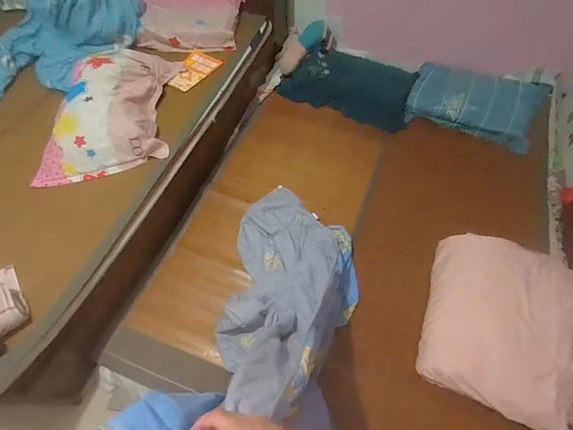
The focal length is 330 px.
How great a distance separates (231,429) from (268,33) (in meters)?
1.808

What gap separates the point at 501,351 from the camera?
1.042 metres

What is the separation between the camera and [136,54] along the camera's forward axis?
1439mm

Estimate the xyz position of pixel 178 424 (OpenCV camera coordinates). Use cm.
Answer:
(-12.3, 23.9, 37.3)

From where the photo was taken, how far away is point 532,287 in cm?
108.0

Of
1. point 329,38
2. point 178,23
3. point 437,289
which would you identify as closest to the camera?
point 437,289

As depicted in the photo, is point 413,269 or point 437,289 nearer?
point 437,289

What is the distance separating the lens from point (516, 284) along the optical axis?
1091 millimetres

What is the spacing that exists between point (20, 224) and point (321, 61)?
1.741 m

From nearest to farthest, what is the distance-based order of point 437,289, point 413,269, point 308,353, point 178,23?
point 308,353 → point 437,289 → point 413,269 → point 178,23

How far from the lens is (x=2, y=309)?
86.3 centimetres

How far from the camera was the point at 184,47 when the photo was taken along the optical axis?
1567 mm

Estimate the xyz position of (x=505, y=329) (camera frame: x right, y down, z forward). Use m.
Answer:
(0.701, 0.367, 1.048)

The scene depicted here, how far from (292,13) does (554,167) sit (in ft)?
5.257

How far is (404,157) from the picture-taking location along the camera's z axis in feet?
4.916

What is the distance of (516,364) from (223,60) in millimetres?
1661

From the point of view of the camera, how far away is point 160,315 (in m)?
1.143

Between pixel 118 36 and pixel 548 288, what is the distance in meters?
2.027

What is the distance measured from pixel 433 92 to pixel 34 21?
200.5cm

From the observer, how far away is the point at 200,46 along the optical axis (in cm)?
155.7

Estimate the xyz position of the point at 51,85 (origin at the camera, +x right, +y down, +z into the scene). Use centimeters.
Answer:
(-105.8, -58.2, 147.3)

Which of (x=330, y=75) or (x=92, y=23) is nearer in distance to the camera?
(x=92, y=23)

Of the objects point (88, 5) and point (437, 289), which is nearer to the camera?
point (437, 289)
